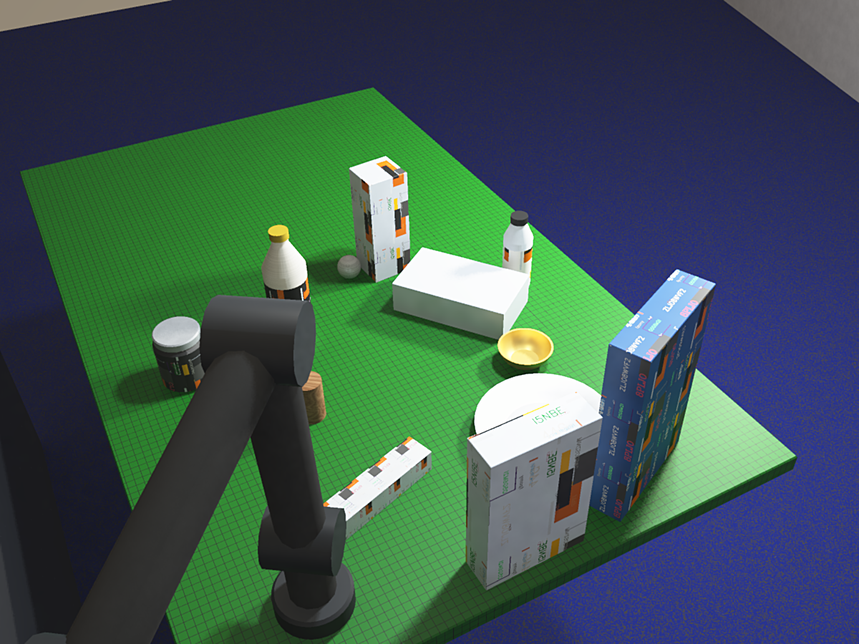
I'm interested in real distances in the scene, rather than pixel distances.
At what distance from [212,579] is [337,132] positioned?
47.83 inches

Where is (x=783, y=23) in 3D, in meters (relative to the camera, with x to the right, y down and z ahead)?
(1.780, -1.499, 4.373)

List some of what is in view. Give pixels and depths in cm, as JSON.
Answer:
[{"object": "box", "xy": [461, 293], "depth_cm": 145.9}]

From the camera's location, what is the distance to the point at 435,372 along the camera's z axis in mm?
1395

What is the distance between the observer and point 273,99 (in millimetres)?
4027

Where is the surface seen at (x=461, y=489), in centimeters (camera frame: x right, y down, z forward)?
(4.4, 23.3, 120.9)

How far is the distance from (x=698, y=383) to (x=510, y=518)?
0.496m

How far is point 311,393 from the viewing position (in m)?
1.273

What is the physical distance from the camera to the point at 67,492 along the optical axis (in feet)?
7.358

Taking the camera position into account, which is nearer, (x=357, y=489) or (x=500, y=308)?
(x=357, y=489)

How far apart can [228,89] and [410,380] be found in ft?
10.260

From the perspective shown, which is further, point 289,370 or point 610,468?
point 610,468

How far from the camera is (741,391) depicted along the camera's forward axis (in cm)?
248.2

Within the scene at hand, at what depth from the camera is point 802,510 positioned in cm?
215.5

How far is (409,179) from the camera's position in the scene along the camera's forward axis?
1.868 meters

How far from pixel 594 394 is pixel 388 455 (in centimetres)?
33.4

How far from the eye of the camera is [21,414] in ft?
6.968

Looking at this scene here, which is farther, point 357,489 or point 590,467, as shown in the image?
point 357,489
